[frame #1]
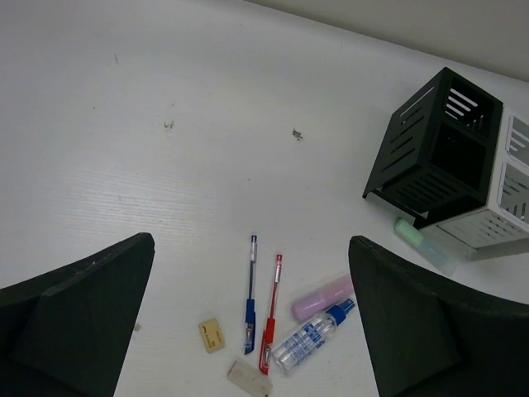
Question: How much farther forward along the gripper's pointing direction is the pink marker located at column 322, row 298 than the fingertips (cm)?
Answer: 9.1 cm

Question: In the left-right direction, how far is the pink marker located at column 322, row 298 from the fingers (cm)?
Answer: right: 8.6 cm

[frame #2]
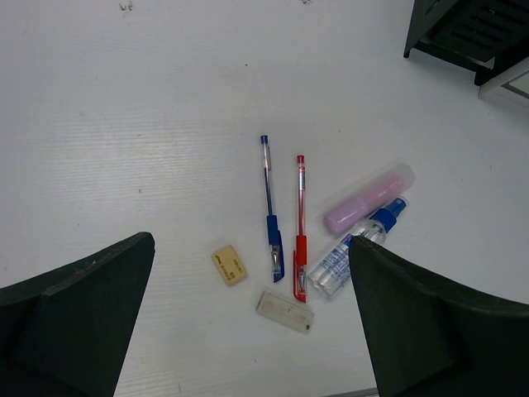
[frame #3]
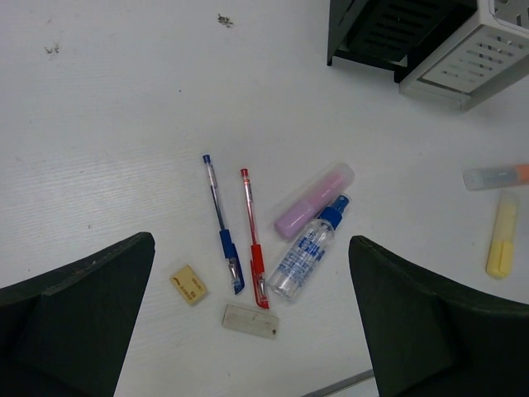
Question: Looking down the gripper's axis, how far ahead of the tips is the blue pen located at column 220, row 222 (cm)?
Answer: 11.5 cm

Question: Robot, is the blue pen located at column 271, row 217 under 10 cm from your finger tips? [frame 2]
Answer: no

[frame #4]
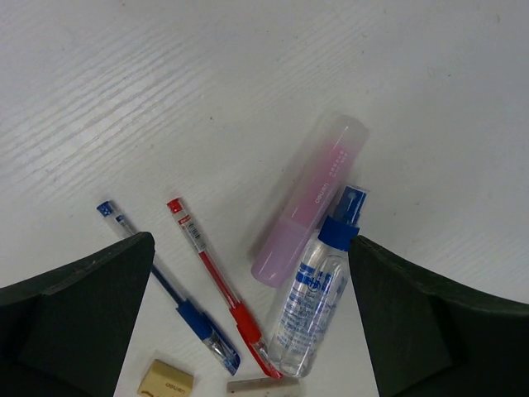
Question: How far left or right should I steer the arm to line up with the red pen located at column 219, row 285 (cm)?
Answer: left: 2.2 cm

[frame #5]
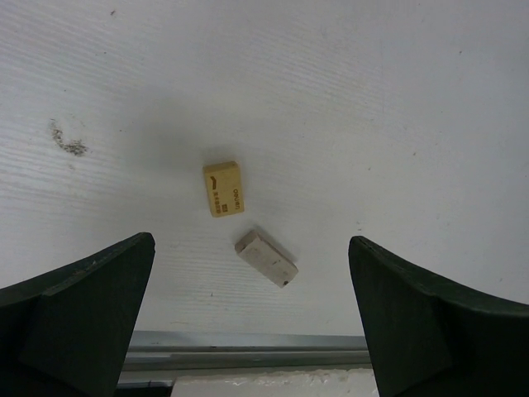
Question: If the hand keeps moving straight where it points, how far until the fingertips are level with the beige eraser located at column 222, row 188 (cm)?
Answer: 5.3 cm

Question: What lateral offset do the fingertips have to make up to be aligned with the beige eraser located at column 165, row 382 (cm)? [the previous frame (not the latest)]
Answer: left: 6.0 cm

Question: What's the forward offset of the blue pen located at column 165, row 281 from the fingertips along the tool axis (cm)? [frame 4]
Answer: 1.4 cm

